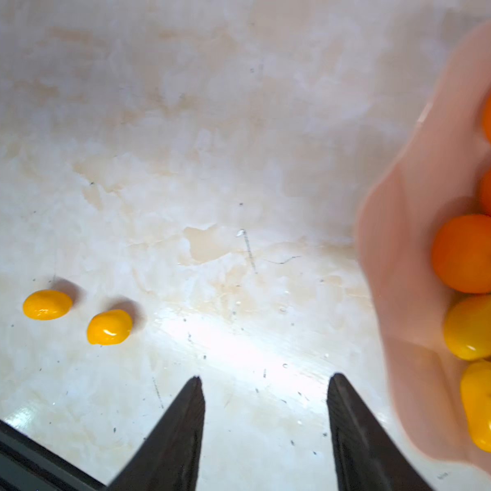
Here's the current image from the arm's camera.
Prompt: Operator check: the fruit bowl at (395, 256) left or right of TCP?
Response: Right.

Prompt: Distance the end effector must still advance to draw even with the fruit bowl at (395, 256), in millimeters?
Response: 80 millimeters.

